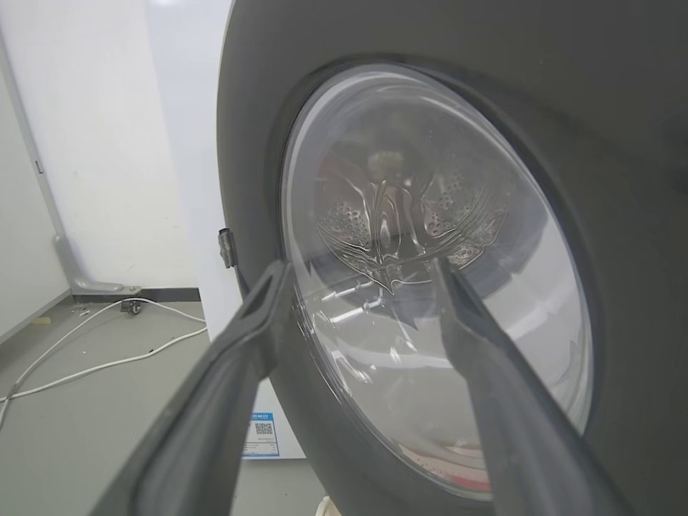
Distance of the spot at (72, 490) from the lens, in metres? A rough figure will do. 0.64 m
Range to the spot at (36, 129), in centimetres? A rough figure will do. 98 cm
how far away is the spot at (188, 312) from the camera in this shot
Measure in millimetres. 1156 mm
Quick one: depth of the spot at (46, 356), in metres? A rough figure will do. 0.98 m
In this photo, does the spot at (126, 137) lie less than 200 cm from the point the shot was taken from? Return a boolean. true
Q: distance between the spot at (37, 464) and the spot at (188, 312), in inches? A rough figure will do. 21 in
